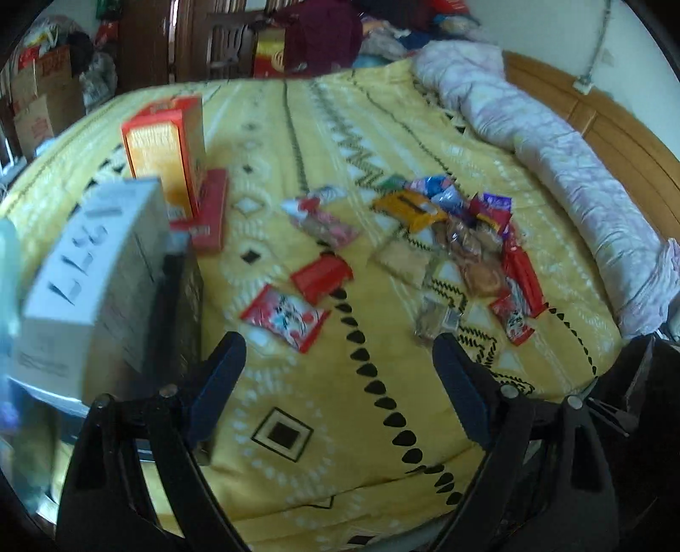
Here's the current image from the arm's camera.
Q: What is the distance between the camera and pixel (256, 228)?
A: Close to 31.5 centimetres.
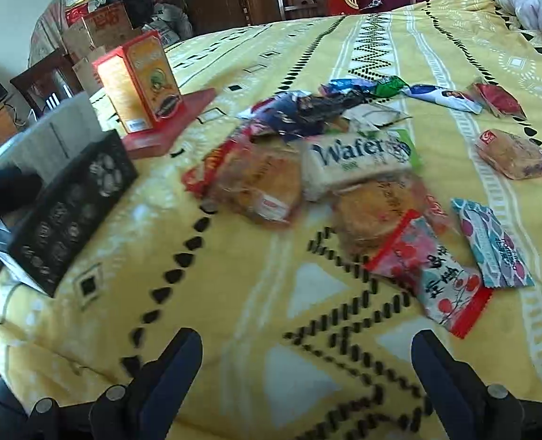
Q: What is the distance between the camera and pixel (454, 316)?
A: Close to 11.9 centimetres.
